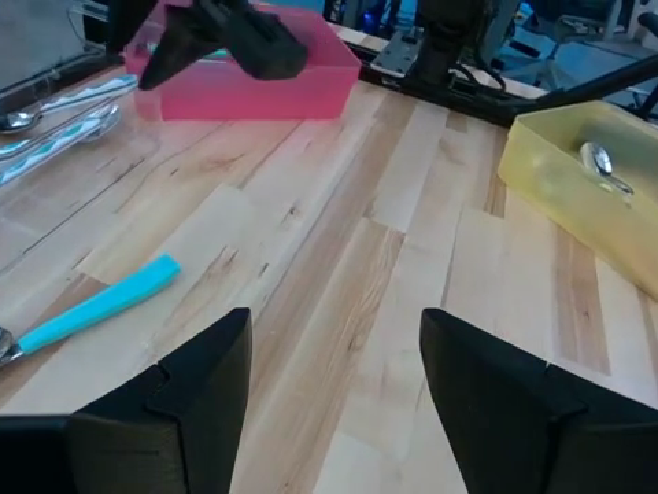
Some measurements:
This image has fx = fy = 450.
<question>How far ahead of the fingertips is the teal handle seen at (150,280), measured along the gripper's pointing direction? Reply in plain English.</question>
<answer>Ignoring sideways offset, the teal handle seen at (150,280) is ahead of the fingertips along the approach axis by 0.187 metres.</answer>
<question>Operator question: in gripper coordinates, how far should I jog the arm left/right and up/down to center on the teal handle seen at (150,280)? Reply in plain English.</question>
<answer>The alignment correction needed for the teal handle seen at (150,280) in gripper coordinates is 0.113 metres to the left and 0.069 metres down.</answer>
